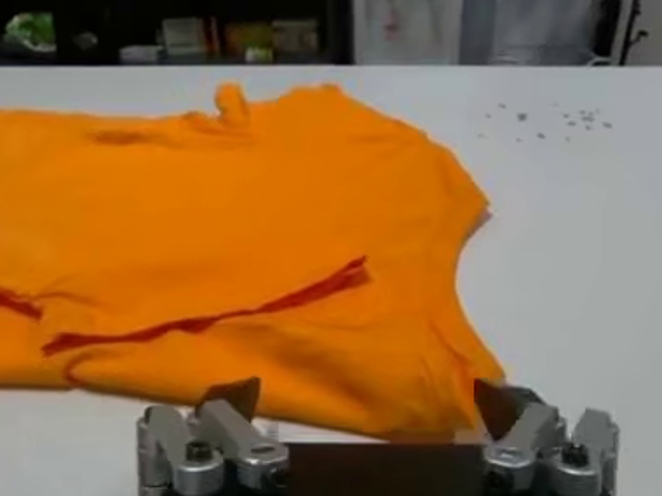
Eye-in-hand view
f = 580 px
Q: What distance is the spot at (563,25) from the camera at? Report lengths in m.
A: about 1.832 metres
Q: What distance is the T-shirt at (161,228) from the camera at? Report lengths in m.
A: about 0.365 metres
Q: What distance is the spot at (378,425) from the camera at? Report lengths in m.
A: about 0.239 metres
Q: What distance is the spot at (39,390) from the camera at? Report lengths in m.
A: about 0.265 metres
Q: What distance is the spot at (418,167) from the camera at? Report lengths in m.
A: about 0.410 metres
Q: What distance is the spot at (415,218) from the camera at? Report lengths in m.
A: about 0.362 metres
